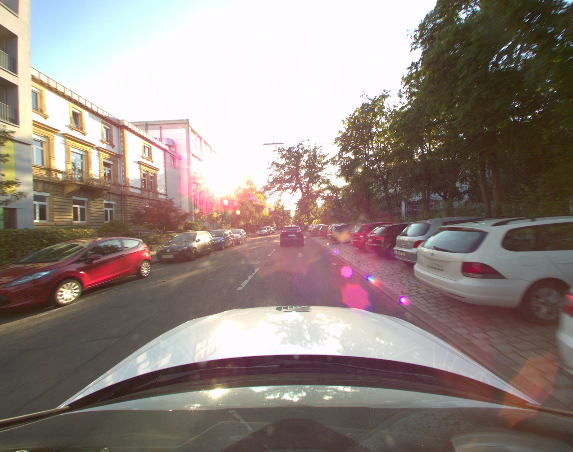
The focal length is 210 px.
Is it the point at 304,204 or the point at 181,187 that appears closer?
the point at 181,187

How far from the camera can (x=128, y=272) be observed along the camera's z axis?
664 cm

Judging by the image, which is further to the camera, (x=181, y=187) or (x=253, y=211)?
(x=253, y=211)

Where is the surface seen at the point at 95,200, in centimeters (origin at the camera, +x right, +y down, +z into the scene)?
(-1683, -210, 1848)

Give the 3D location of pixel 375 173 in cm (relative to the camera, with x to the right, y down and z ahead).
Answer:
(648, -386, 1642)

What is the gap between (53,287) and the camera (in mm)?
4532

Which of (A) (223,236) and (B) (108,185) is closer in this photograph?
(A) (223,236)

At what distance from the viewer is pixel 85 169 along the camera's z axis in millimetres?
17992

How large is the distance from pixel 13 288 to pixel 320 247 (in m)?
13.0

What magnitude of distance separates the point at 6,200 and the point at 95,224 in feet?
36.5

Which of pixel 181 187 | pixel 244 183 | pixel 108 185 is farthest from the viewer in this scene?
pixel 244 183

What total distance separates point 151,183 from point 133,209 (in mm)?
4867

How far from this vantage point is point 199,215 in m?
34.7

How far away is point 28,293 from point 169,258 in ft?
19.3

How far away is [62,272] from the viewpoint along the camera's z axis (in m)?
4.68

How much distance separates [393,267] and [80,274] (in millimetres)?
8610

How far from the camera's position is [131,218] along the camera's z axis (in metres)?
18.8

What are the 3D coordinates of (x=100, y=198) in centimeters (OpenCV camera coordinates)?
(-1684, -229, 1903)

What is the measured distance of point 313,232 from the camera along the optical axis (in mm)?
29866

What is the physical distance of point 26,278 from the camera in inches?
170

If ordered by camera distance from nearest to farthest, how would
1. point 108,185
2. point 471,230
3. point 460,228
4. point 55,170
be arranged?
1. point 471,230
2. point 460,228
3. point 55,170
4. point 108,185

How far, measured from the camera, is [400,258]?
6.63 meters

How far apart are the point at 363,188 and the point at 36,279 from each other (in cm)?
2326
